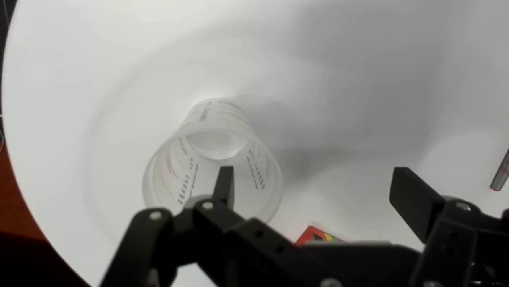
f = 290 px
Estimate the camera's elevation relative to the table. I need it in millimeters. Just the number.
284
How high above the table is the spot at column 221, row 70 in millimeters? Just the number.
0
